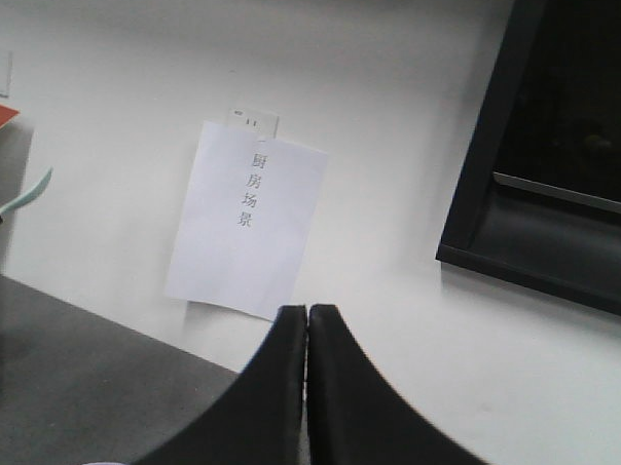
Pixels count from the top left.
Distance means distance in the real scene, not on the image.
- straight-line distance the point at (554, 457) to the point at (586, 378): 125 millimeters
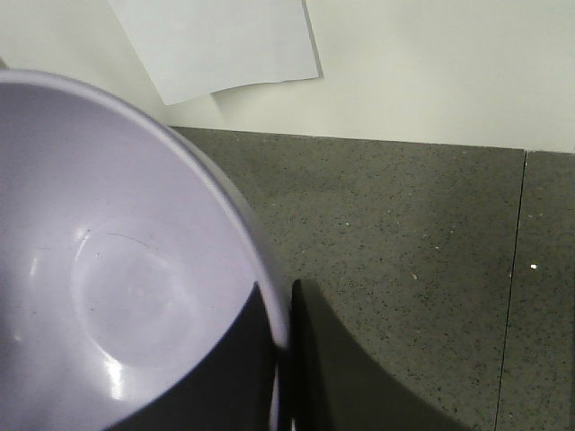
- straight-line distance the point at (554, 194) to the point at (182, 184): 475 millimeters
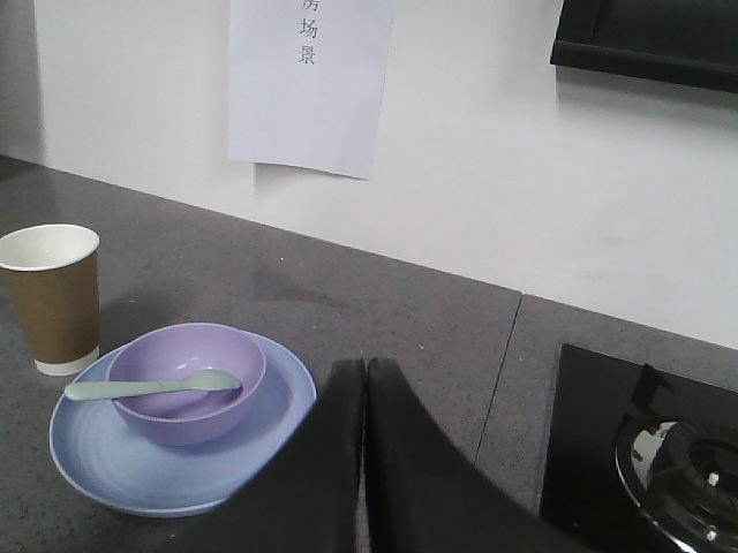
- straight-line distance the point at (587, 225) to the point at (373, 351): 314 millimeters
